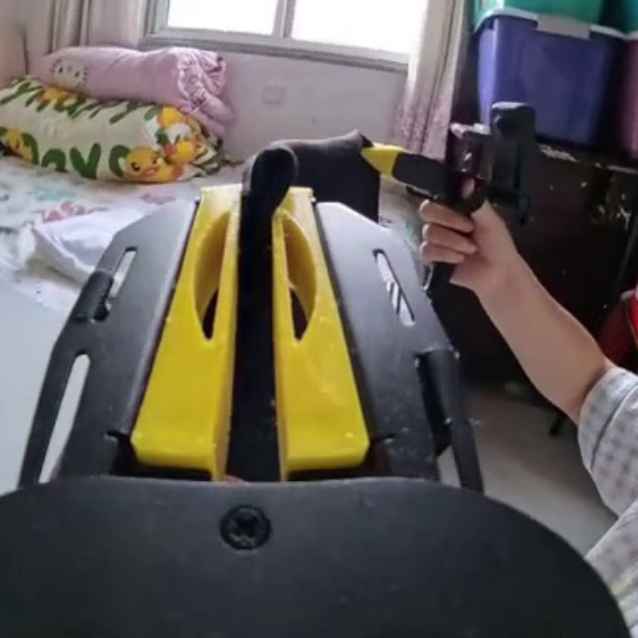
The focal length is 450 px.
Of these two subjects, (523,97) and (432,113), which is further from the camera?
(432,113)

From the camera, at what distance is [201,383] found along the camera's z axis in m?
0.075

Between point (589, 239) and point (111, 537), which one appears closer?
point (111, 537)

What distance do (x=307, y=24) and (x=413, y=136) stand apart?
35.86 inches

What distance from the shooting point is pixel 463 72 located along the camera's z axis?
5.007 ft

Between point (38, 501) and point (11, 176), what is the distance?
1790 mm

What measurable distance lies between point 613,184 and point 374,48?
1361mm

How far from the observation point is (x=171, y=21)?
2.091 meters

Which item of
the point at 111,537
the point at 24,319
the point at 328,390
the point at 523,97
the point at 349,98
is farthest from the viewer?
the point at 349,98

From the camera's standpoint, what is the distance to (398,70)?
1772 millimetres

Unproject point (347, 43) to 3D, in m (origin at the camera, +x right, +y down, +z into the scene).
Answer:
(0.181, -1.361, 1.943)

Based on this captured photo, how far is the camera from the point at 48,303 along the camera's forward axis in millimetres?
757

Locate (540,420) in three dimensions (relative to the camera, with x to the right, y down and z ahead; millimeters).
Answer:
(826, 418, 1608)

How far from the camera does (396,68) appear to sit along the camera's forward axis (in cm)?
177.2

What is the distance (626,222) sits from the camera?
3.975ft

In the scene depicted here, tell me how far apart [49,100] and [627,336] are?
92.24 inches

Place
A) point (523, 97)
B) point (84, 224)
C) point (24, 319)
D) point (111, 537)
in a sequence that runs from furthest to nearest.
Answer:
point (523, 97), point (84, 224), point (24, 319), point (111, 537)

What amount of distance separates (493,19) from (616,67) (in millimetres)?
435

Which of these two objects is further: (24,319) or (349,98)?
(349,98)

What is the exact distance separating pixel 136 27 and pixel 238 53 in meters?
0.632

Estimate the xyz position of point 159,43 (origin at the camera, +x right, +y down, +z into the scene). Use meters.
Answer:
(-0.864, -1.465, 1.974)

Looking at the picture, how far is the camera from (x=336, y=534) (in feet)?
0.186

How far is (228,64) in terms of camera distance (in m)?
1.887
